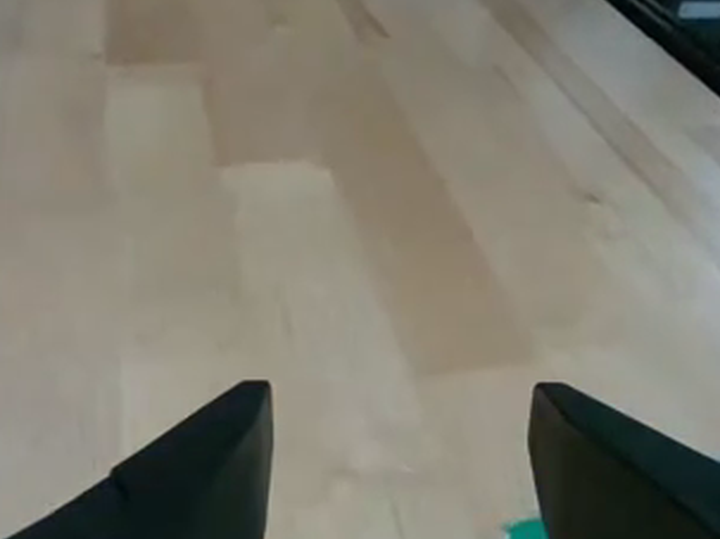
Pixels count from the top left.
In terms of distance to the camera, which is greater: pixel (8, 203) or pixel (364, 115)?
=> The farther one is pixel (364, 115).
Is the distance from the camera to pixel (274, 250) greater than the distance to pixel (27, 328)? Return a boolean.
=> true
How long would a straight line from pixel (364, 115) to pixel (8, 203) be in centimetres?
=> Roughly 17cm in a straight line.
Estimate depth: pixel (687, 321). Measure in centimetres.
=> Maybe 29cm.
depth of pixel (495, 328)
Measure in centimetres.
=> 28cm from the camera.
Find the depth of pixel (436, 260). Measure in centimetres.
=> Around 30cm.
